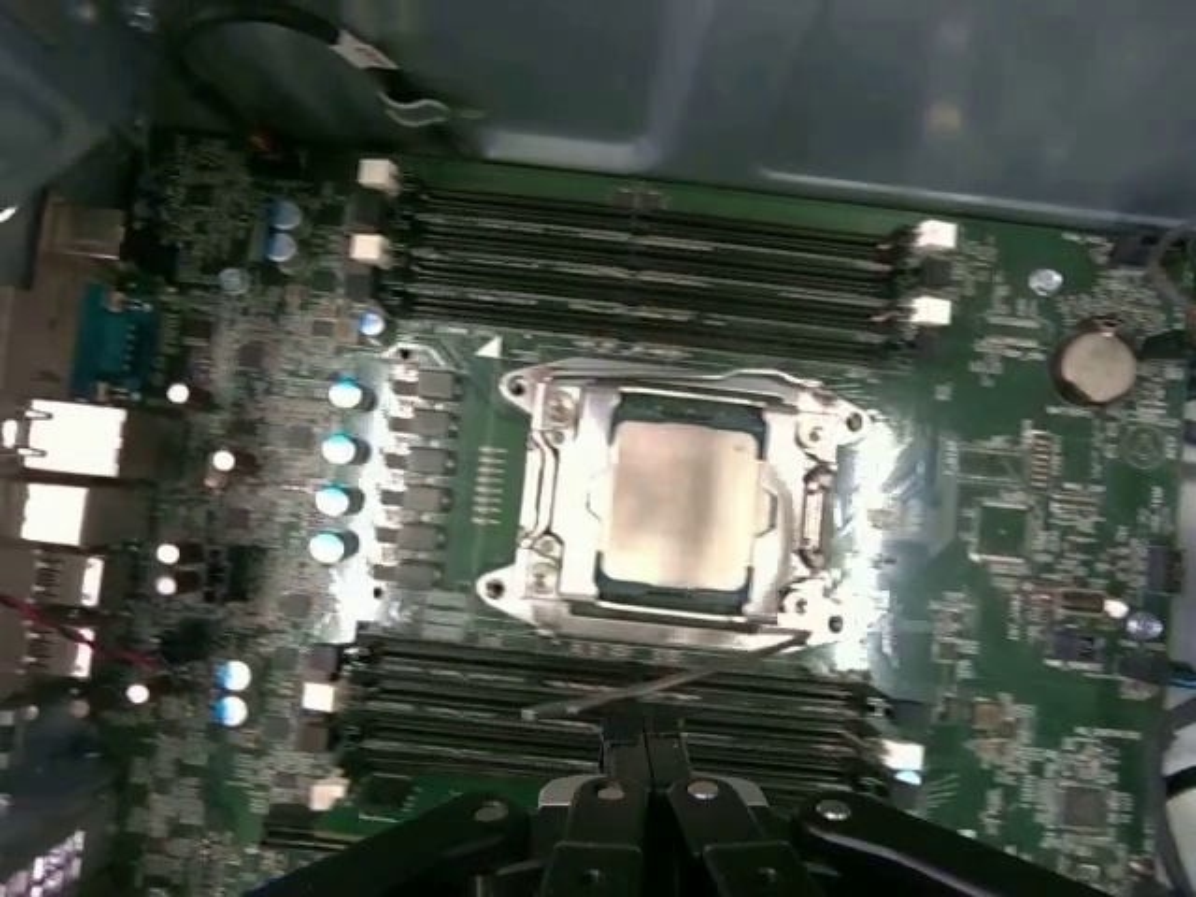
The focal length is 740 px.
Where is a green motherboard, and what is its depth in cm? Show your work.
Pixel: (370, 344)
Edge pixels: (156, 513), (1174, 571)
Apparent span = √((1174 - 156)² + (571 - 513)²) = 1020 px
Real span ≈ 28.3 cm
Depth = focal length · real span / apparent span = 740 · 28.3 / 1020 = 20.5 cm
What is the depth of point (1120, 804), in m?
0.204
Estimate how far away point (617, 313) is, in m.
0.207
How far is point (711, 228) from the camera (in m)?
0.204
